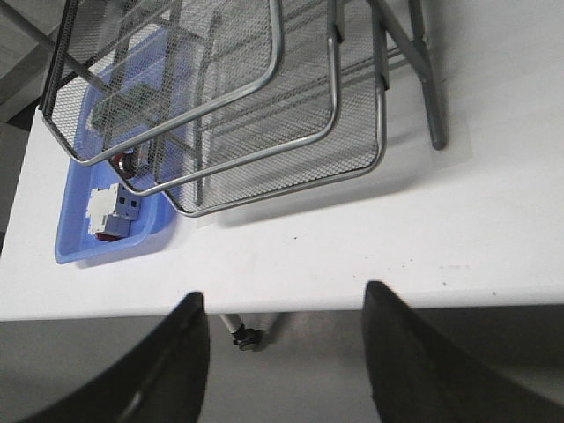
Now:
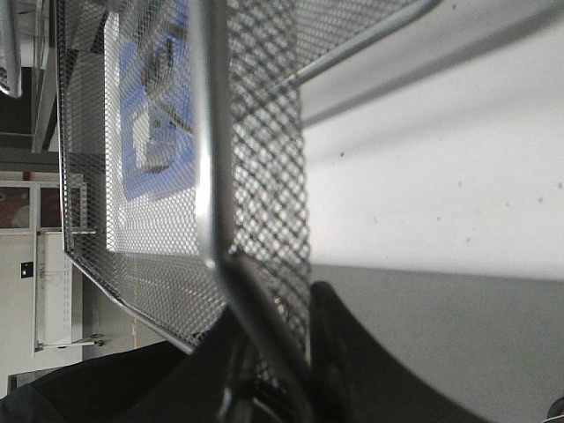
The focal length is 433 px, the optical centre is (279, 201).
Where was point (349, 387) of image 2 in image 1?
on the gripper
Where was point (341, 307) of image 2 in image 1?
on the gripper
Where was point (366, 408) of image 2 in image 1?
on the gripper
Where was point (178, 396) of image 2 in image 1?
on the gripper
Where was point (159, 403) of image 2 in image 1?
on the gripper
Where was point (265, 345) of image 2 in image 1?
on the gripper
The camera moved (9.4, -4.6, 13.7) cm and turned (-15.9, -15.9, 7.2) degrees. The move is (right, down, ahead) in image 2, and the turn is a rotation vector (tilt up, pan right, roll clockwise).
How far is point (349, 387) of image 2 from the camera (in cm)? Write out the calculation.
In image 1: it moves with the camera, so can't triangulate
Depth by eye ≈ 6.8 cm
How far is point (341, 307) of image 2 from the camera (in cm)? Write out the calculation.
In image 1: it moves with the camera, so can't triangulate
Depth by eye ≈ 9.8 cm
